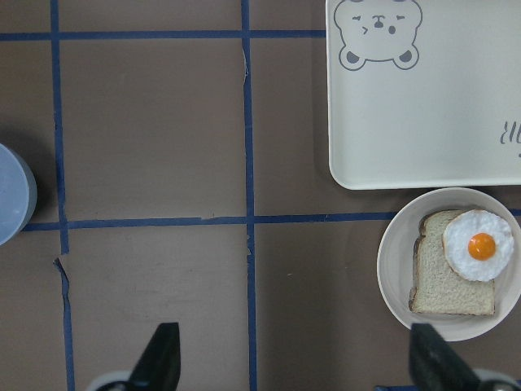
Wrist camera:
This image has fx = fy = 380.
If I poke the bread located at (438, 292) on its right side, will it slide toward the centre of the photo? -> yes
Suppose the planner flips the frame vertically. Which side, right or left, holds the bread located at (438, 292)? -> right
